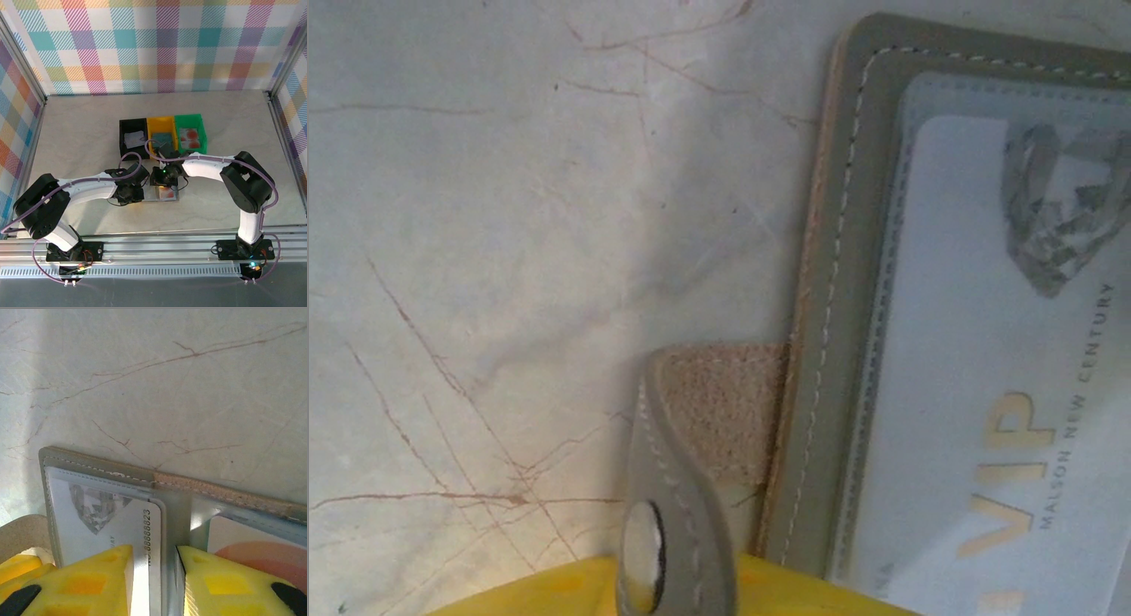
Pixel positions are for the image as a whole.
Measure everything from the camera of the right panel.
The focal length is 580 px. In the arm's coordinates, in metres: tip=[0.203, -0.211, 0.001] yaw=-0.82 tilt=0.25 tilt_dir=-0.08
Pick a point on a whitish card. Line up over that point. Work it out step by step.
Whitish card: pixel (984, 370)
Going straight down, the gripper lands at: (654, 577)
Gap right in the picture ≈ 0.048 m
Gap up in the picture ≈ 0.033 m
Picture right, in the arm's axes = (cos(yaw), sin(yaw)) = (cos(-0.82), sin(-0.82)) = (0.682, -0.731)
Picture up, in the arm's axes = (-sin(yaw), cos(yaw)) = (0.731, 0.682)
Move = gap right × picture right + gap up × picture up = 0.048 × (0.682, -0.731) + 0.033 × (0.731, 0.682) = (0.057, -0.013) m
Goal = tip + move = (0.203, -0.211) + (0.057, -0.013) = (0.260, -0.224) m
Length of the move = √(0.057² + (-0.013)²) = 0.058 m
Already lined up (within 0.02 m)? 0.058 ≥ 0.02, so no
